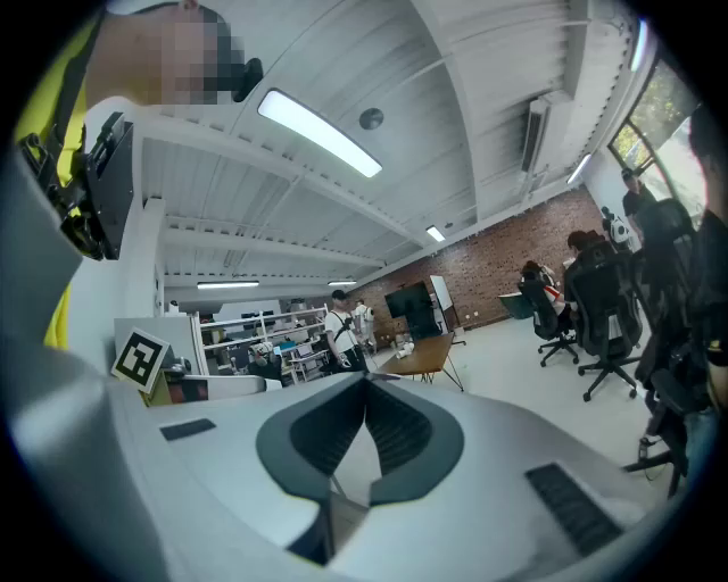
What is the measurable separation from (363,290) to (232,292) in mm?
4200

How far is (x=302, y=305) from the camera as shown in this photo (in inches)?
172.52

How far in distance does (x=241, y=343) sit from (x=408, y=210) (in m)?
4.253

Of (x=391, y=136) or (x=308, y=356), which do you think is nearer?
(x=391, y=136)

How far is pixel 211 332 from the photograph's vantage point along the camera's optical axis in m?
2.790

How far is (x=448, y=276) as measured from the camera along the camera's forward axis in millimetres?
4622

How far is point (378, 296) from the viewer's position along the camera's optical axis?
597.9cm

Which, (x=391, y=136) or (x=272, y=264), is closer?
(x=391, y=136)

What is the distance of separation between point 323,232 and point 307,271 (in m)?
1.897

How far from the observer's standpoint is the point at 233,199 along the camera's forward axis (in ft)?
5.288

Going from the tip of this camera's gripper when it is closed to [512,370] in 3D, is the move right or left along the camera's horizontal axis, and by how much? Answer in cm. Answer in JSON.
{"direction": "right", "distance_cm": 185.8}

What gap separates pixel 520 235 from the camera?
11.228 ft

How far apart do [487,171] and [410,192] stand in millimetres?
1458

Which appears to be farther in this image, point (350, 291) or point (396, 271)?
point (350, 291)

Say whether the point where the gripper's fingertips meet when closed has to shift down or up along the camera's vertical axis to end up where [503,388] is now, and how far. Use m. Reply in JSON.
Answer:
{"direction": "down", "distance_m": 1.041}

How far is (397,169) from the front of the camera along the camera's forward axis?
2.007 meters

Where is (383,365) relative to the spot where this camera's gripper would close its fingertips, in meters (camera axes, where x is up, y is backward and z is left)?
(-0.669, -1.423, -0.186)

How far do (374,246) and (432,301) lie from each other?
6.959ft

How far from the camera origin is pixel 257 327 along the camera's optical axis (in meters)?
3.392

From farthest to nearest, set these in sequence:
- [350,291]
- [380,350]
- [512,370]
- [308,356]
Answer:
[350,291] > [380,350] > [308,356] > [512,370]

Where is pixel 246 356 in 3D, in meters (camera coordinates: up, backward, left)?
(-1.211, -2.600, 2.115)

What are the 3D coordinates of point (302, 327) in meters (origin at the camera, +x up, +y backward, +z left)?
(-0.994, -4.140, 1.585)

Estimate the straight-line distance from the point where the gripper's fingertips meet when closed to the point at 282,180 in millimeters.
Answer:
2220

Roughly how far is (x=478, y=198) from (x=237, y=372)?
5.455 m

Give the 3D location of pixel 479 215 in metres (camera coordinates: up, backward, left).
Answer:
(1.902, -3.784, -2.971)

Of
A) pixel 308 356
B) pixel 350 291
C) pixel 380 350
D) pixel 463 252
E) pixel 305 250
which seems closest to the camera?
pixel 305 250

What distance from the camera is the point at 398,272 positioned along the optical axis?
218.22 inches
